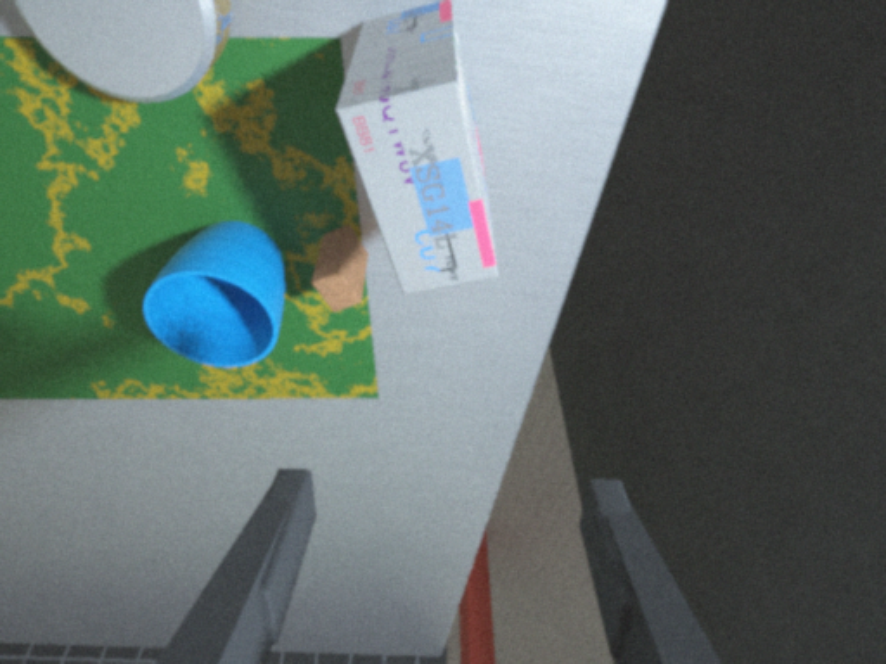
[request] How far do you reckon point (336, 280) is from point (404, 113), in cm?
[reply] 14 cm.
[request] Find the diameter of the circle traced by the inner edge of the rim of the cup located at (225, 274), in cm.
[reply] 7 cm.
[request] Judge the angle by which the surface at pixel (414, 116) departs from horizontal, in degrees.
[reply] 0°.
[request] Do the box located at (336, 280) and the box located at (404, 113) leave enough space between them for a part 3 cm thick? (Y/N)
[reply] Y.
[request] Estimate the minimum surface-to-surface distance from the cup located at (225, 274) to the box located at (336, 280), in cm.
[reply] 2 cm.
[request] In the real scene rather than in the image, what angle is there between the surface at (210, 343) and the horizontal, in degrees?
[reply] 86°.
